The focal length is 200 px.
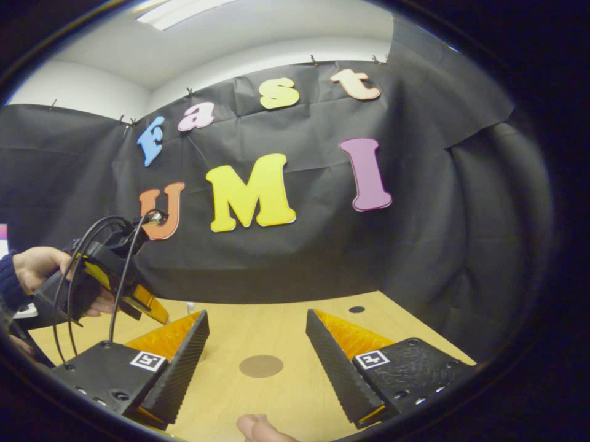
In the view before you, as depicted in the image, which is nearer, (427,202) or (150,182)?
(427,202)

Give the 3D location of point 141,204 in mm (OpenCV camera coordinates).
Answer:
(-855, -114, 875)

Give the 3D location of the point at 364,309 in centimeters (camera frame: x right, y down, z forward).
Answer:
(24.0, 32.2, 56.7)

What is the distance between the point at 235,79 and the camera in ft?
2.877

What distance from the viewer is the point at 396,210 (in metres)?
0.652

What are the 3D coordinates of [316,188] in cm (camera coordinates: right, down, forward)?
(8.0, -13.5, 71.7)

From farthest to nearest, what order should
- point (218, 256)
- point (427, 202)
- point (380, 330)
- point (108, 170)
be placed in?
point (108, 170), point (218, 256), point (427, 202), point (380, 330)

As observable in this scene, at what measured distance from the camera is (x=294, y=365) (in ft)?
1.041

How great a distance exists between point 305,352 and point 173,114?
151.0cm

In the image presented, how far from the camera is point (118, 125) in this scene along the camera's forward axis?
93.2cm

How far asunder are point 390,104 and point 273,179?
0.686 m

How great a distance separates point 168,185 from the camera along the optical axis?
859 mm

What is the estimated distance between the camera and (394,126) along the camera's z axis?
0.664 meters

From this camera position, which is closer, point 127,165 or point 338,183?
point 338,183

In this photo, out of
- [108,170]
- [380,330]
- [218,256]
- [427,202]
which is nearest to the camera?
[380,330]

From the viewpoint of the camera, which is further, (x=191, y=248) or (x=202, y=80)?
(x=202, y=80)

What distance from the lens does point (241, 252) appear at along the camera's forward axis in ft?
2.449

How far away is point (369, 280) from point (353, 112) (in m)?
0.784

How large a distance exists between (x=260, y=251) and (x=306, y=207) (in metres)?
0.253

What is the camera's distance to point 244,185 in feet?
2.575

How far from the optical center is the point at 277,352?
37.2 centimetres

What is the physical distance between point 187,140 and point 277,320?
1.052m

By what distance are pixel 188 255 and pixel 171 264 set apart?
117 mm
